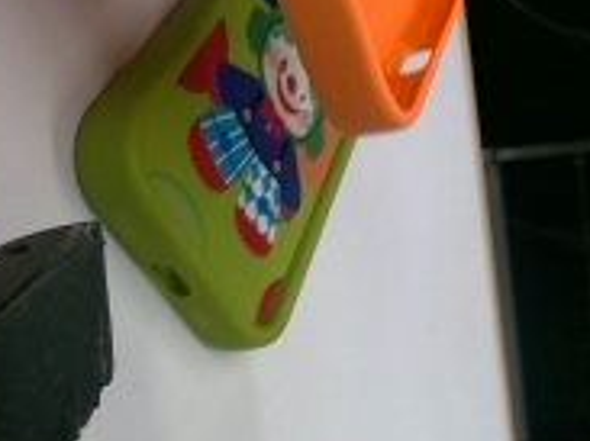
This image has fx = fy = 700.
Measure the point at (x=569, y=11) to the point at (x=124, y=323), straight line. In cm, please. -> 155.4 centimeters.
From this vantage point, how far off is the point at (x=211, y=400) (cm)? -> 17.9 centimeters.
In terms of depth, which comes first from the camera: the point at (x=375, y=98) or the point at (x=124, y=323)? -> The point at (x=375, y=98).
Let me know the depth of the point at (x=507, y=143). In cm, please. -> 161.1 centimeters.
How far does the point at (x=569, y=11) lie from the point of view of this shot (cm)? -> 148.2 centimeters.
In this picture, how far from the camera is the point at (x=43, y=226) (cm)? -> 13.9 centimeters.
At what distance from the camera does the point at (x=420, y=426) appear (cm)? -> 30.0 centimeters.
